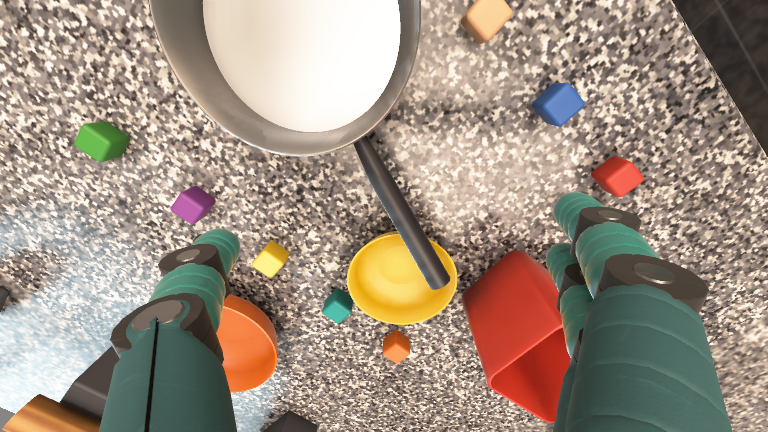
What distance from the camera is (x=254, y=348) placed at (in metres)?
0.412

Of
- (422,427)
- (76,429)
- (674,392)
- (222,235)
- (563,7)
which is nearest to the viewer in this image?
(674,392)

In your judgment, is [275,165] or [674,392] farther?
[275,165]

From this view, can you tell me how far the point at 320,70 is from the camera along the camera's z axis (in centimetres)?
27.4

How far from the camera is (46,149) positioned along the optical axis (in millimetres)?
317

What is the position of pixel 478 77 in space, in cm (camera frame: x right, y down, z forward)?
(8.8, -12.9, 27.7)

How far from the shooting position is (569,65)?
0.271 meters

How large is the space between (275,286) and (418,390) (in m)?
0.270

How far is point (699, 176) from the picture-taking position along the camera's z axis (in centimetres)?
30.9

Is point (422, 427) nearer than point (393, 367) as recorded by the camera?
No

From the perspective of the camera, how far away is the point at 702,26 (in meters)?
1.006

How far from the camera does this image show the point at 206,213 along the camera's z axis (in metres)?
0.332

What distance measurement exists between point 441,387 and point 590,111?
41.0cm

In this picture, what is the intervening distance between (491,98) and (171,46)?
0.275 metres

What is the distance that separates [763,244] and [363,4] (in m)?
0.503

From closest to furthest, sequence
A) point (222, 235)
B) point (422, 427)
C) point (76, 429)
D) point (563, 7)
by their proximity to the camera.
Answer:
point (222, 235) → point (563, 7) → point (76, 429) → point (422, 427)

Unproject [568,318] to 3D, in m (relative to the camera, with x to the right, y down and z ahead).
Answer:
(0.058, 0.032, 0.093)

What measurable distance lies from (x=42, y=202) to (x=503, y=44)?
20.55 inches

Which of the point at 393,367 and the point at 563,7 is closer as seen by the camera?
the point at 563,7

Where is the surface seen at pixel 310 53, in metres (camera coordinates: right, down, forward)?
(-0.066, -0.146, 0.269)

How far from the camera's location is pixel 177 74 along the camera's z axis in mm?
237

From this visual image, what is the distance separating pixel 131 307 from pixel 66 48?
12.18 inches

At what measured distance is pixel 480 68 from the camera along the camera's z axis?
274 millimetres
